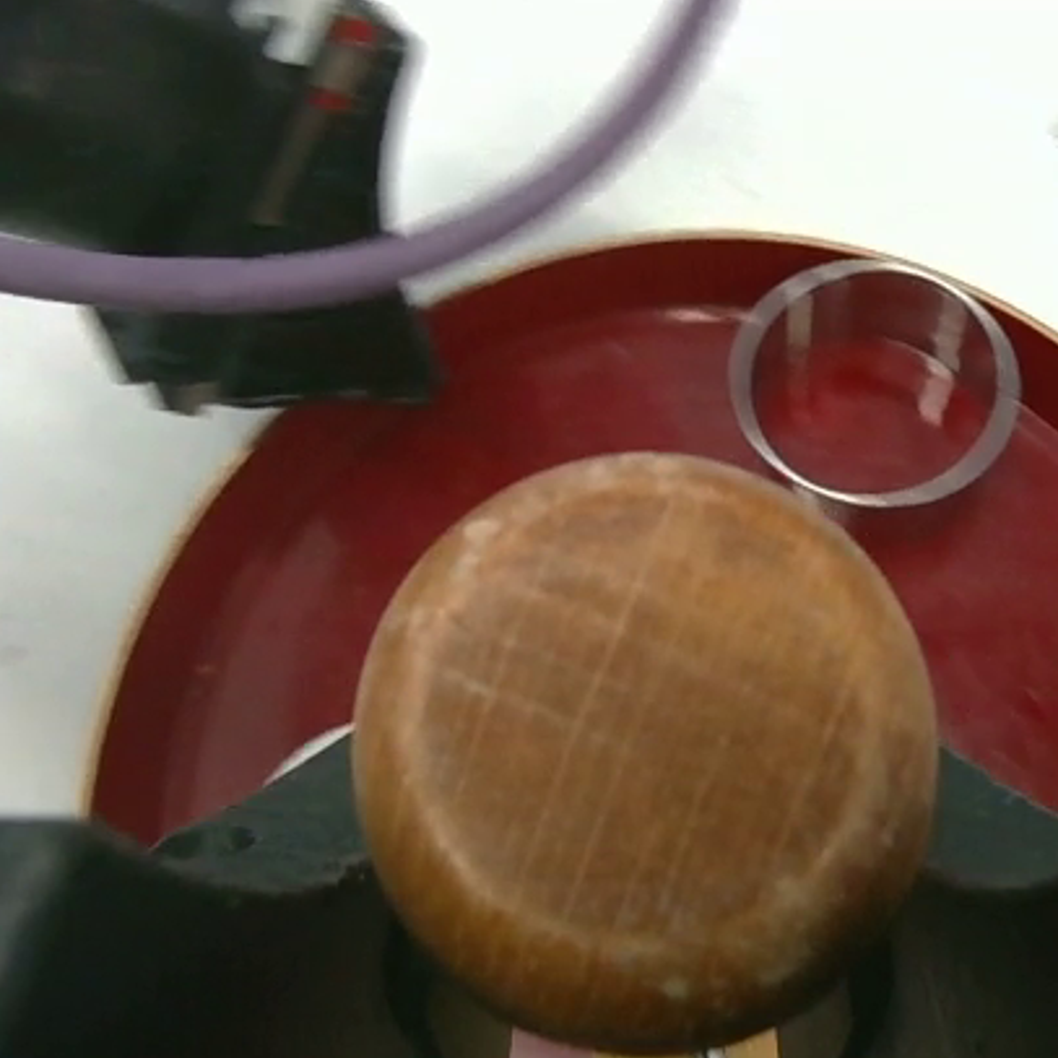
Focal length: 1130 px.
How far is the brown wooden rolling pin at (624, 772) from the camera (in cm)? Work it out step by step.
Actual span ≈ 3.8 cm
Opposite edges: (446, 965), (844, 536)
Apparent span = sqrt((844 - 446)^2 + (965 - 536)^2) = 585 px
Depth = focal length * actual span / apparent span = 1130 * 3.8 / 585 = 7.3 cm
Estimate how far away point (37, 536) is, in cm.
33.9
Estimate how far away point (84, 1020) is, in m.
0.041
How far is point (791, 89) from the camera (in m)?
0.374
